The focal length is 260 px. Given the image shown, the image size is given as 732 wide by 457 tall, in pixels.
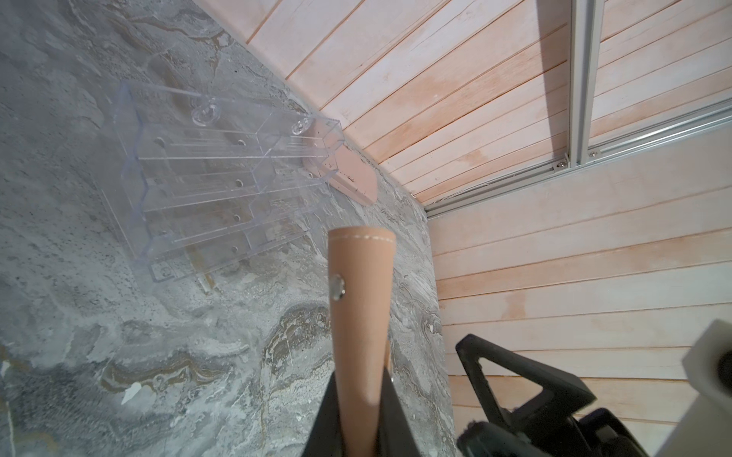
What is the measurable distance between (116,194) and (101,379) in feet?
0.400

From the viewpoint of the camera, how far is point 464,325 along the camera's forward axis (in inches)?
26.99

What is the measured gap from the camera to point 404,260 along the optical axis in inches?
22.19

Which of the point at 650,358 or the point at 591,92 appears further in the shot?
the point at 650,358

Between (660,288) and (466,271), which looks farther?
(466,271)

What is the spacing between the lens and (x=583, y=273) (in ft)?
1.875

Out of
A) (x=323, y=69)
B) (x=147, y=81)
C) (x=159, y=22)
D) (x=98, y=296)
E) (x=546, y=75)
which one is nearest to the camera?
(x=98, y=296)

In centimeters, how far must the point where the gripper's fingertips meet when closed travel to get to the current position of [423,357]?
49.3

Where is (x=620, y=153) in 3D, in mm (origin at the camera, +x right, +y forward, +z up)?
(580, 567, 168)

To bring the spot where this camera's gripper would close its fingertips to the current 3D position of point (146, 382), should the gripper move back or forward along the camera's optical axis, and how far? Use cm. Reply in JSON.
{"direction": "forward", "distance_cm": 8.8}

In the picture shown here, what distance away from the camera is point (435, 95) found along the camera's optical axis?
46.7 cm

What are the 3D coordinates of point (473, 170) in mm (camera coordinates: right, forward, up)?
(297, 668, 154)

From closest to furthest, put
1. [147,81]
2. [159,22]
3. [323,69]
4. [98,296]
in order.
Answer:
[98,296] → [147,81] → [159,22] → [323,69]

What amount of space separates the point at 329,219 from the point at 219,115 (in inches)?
7.29

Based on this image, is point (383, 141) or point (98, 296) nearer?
point (98, 296)

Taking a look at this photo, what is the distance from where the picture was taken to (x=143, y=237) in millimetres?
202

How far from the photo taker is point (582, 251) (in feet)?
1.906

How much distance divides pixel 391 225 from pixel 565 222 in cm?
42.8

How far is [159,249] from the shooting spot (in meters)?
0.208

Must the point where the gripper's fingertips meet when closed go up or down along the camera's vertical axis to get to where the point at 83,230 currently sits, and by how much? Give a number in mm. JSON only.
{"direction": "up", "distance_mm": 53}

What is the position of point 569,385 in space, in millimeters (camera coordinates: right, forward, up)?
(124, 151, -84)

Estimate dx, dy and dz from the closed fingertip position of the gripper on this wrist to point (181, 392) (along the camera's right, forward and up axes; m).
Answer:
(-0.138, 0.103, -0.064)

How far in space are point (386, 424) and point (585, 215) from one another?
0.744 meters

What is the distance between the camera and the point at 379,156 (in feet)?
1.958

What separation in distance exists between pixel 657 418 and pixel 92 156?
2.853 ft

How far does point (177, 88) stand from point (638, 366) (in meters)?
0.842

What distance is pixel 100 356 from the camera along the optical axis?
0.168m
